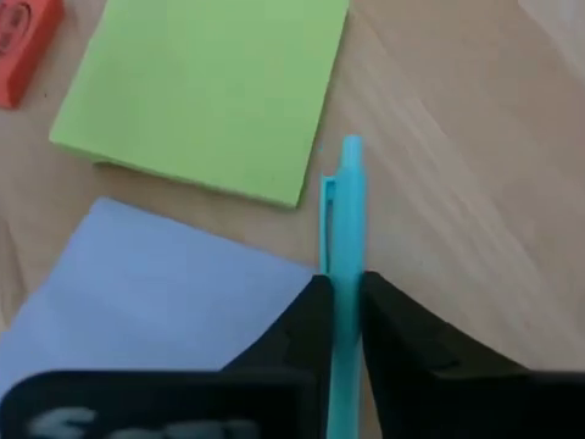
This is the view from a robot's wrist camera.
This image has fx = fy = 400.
If you measured from the camera, would the surface at (391, 406) or the teal pen be closer? Answer in JSON. -> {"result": "surface at (391, 406)"}
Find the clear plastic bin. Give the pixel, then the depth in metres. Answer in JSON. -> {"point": null, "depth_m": null}
I'd like the distance from the camera to the surface at (81, 192). Give it in metres. Answer in JSON. -> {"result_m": 0.134}
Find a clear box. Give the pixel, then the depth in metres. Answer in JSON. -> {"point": null, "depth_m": null}
